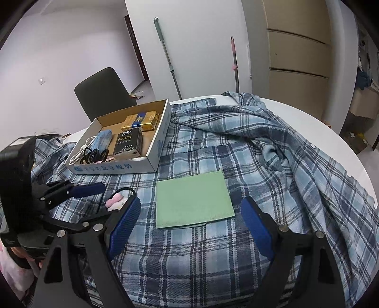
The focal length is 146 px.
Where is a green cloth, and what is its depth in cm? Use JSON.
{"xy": [193, 200], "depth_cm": 18.3}
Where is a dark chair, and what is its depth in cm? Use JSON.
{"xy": [104, 92], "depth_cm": 86.3}
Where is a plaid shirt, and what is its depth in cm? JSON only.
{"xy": [272, 154], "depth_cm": 18.1}
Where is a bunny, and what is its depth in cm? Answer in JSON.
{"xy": [114, 201], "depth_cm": 17.6}
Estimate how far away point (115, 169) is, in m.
0.237
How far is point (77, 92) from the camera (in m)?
0.743
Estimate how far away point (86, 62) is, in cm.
153.3
